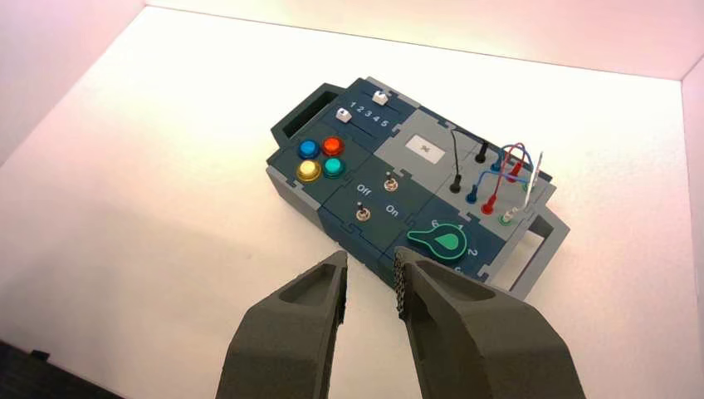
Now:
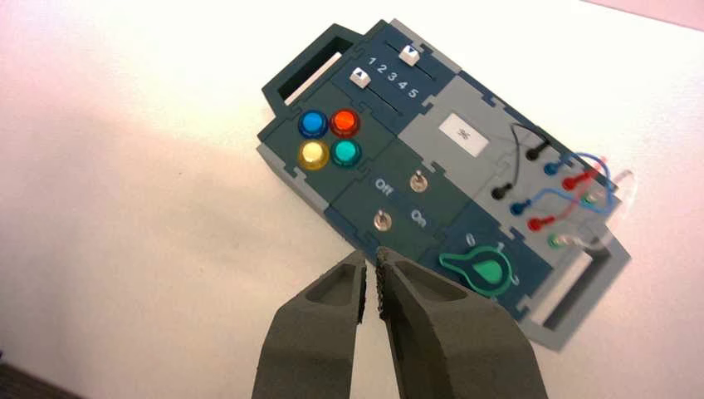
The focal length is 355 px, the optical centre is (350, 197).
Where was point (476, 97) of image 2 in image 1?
[433, 123]
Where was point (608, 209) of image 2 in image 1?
[545, 194]
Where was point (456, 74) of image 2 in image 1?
[416, 108]
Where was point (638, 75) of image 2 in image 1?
[574, 107]
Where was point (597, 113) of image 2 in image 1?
[544, 137]
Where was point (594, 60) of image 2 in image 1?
[536, 99]
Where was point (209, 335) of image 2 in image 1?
[223, 332]
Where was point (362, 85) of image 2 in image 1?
[345, 120]
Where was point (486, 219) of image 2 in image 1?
[447, 208]
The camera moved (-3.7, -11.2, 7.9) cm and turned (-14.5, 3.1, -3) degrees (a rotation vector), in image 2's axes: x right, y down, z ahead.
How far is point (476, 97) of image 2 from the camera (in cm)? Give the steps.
In image 1: (433, 123)
Lens distortion: small
Without the rotation = (433, 123) rotated by (14.5, -3.1, 3) degrees = (426, 28)
Disparity in y = 28 - 97 = -69 px
Pixels from centre = 28 - 197 = -169 px
Depth = (focal length · move down - pixels from centre · move ahead) / disparity = (355 · (-11.2) - (-169) · 7.9) / (-69) = (-3976 - (-1335.1)) / (-69) = -2640.9 / (-69) = 38.3 cm
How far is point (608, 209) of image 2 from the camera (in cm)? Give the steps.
In image 1: (545, 194)
Lens distortion: small
Without the rotation = (545, 194) rotated by (14.5, -3.1, 3) degrees = (528, 113)
Disparity in y = 113 - 209 = -96 px
Pixels from centre = 113 - 197 = -84 px
Depth = (focal length · move down - pixels from centre · move ahead) / disparity = (355 · (-11.2) - (-84) · 7.9) / (-96) = (-3976 - (-663.6)) / (-96) = -3312.4 / (-96) = 34.5 cm
